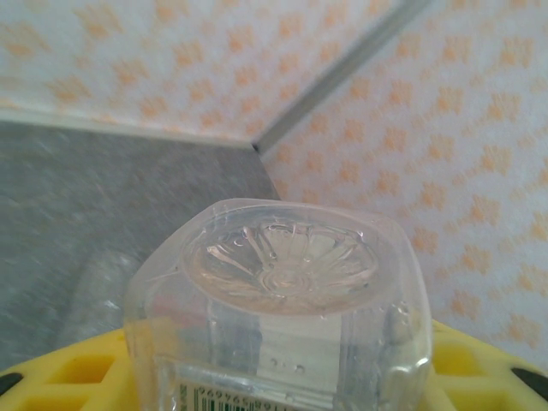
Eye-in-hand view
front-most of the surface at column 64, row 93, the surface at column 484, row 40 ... the surface at column 64, row 93
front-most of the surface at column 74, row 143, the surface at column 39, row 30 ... the surface at column 39, row 30
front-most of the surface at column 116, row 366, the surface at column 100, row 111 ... the surface at column 116, row 366
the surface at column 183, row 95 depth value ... 629 millimeters
